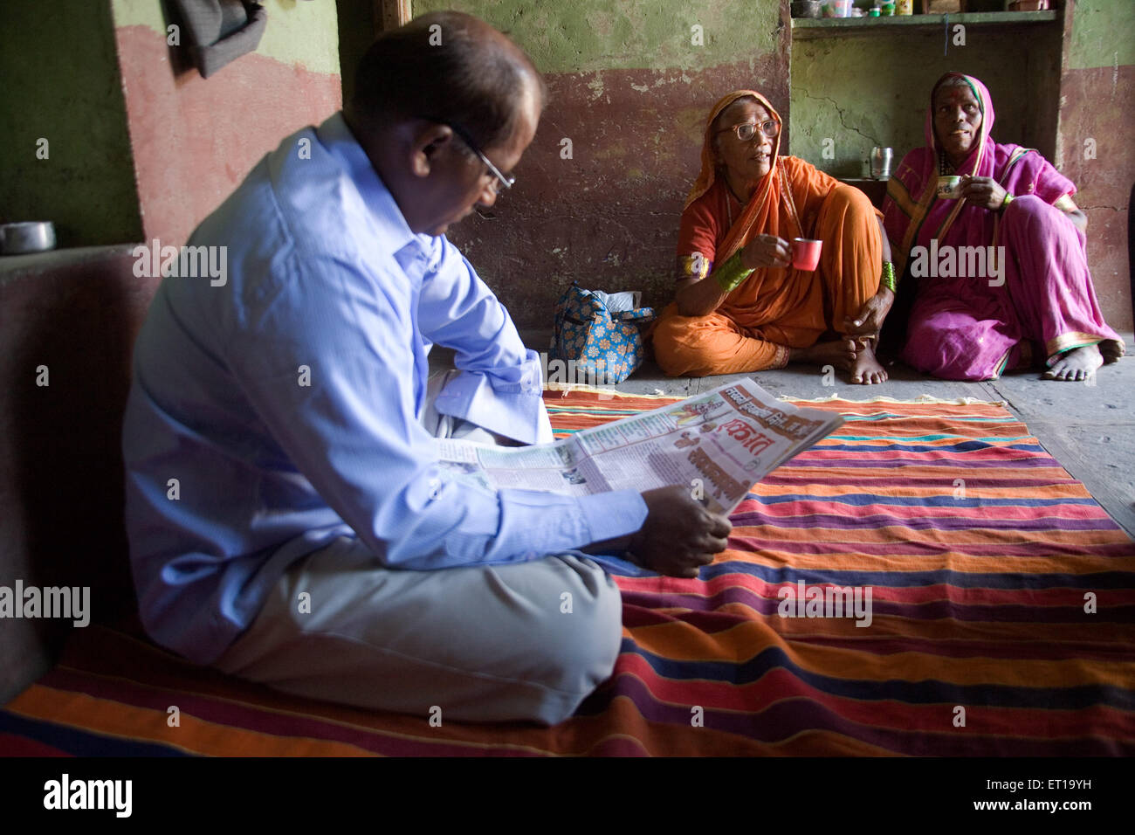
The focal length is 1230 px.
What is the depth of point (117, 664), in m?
1.585
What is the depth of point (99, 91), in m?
1.707
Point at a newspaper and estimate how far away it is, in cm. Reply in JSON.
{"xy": [658, 450], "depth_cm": 171.1}
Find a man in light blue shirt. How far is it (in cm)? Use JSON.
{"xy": [355, 422], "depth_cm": 128.1}
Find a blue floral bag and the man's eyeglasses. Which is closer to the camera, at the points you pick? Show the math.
Blue floral bag: pixel (596, 337), depth ≈ 327.6 cm
Man's eyeglasses: pixel (478, 151), depth ≈ 135.4 cm
Compare the depths: 135.4 < 327.6
Closer: man's eyeglasses
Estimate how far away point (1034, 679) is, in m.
1.568
